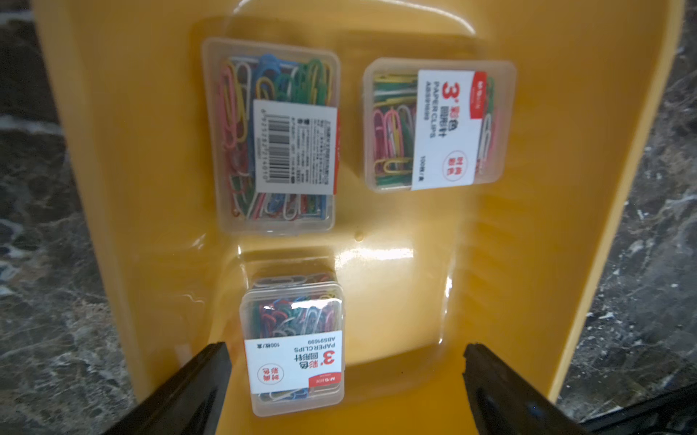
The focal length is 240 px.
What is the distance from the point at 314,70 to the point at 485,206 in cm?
11.4

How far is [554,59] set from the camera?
0.100m

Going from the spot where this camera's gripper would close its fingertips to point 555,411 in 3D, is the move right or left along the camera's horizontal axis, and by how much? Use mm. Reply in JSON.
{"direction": "right", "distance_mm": 54}

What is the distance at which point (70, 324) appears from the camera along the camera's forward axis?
126mm

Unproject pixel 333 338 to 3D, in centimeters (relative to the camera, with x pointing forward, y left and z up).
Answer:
(12.6, 0.6, -5.9)

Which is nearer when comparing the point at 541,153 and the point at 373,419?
the point at 541,153

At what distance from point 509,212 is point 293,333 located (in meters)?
0.125

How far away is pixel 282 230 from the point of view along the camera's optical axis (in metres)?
0.109

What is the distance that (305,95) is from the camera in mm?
94

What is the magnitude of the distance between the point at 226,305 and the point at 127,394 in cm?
8.9

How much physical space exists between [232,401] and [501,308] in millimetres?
153

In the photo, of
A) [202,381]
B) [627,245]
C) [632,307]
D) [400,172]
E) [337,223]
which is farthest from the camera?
[632,307]

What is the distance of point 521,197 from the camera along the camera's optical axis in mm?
121

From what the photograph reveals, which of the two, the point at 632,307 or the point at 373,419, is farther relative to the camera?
the point at 632,307

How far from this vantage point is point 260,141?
9.3cm

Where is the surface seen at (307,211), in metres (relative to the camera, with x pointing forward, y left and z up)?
(0.106, 0.016, 0.003)

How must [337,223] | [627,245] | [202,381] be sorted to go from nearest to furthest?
[202,381], [337,223], [627,245]

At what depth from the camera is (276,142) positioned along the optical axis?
0.094 meters

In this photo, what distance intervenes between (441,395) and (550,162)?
0.486 ft

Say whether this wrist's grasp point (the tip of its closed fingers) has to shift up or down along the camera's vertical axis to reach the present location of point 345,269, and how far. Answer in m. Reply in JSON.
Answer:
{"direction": "up", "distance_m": 0.022}

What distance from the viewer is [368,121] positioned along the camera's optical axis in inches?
4.07

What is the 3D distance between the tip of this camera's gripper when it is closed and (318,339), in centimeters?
3.2

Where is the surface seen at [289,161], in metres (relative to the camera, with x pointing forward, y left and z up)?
(0.097, 0.022, 0.021)

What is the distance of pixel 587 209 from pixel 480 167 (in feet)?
0.137

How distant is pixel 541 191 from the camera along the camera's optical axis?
112 mm

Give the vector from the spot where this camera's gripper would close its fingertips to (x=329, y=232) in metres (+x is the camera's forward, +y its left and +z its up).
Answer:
(0.039, 0.009, 0.043)
